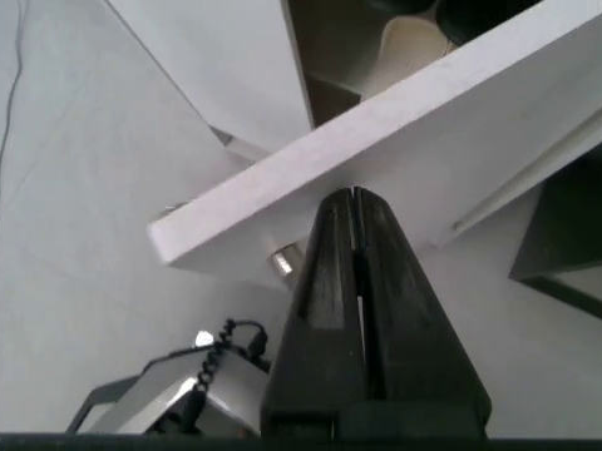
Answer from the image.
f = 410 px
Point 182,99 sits 40.4 inches from the camera.
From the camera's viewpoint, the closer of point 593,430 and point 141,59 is point 593,430.
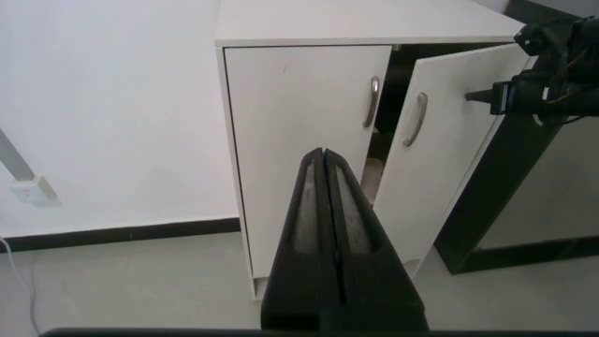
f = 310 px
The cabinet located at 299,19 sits 18.2 inches from the camera.
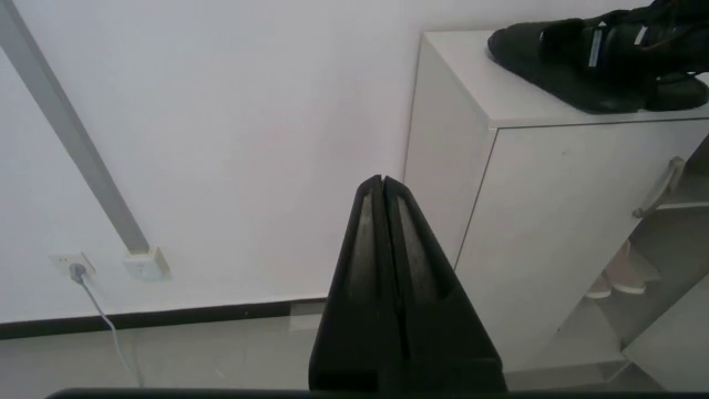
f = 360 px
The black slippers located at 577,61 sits 14.8 inches from the camera.
